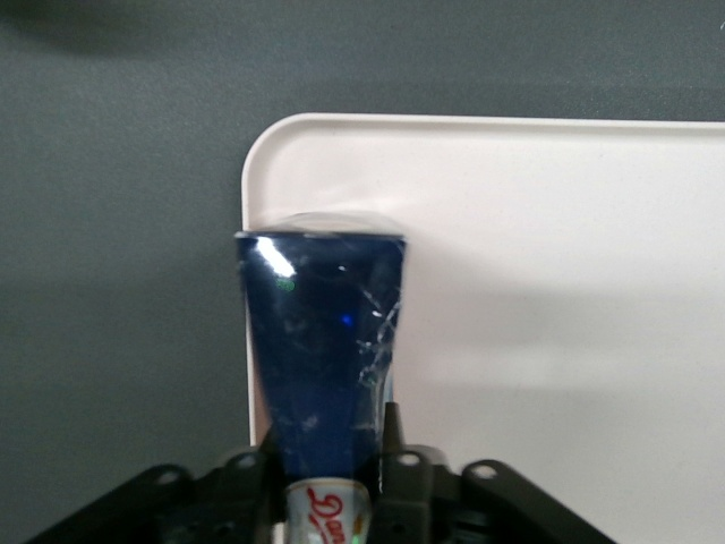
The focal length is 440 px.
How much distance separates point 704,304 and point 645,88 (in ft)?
0.381

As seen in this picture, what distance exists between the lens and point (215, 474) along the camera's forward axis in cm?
11.8

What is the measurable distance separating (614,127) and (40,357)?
319mm

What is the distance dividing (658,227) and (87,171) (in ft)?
0.954

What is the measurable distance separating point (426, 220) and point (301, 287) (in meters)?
0.132

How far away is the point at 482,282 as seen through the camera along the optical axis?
22.8cm

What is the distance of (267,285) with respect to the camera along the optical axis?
0.104 meters

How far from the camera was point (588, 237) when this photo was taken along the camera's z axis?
0.225 meters

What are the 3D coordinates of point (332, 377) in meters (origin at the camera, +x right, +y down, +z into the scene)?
(-0.008, 0.024, 0.106)

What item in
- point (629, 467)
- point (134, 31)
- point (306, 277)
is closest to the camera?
point (306, 277)

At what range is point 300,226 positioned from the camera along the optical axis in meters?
0.217

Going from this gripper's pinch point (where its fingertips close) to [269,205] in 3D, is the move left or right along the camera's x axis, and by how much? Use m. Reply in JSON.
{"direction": "left", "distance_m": 0.036}

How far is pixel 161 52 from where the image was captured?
0.210 metres

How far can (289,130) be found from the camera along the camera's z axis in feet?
0.698

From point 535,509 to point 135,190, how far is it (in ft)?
0.717

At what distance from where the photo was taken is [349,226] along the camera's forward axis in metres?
0.222

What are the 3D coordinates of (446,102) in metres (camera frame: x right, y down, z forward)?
(0.040, -0.086, 0.216)

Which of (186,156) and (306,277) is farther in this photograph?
(186,156)

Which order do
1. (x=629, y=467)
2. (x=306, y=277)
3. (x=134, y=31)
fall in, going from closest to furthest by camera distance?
(x=306, y=277)
(x=134, y=31)
(x=629, y=467)

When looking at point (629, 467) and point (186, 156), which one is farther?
point (629, 467)

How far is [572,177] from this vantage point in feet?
0.722

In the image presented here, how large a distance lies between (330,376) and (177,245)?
153 millimetres

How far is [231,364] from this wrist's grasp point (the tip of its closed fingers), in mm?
93

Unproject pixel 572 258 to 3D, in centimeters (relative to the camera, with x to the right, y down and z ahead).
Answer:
(10.7, -1.0, 22.7)

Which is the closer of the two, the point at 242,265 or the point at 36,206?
the point at 242,265

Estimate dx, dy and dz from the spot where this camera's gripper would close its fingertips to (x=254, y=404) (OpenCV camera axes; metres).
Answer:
(-0.048, 0.016, 0.075)

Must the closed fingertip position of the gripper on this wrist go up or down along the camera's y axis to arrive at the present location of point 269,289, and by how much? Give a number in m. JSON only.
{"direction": "up", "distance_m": 0.050}
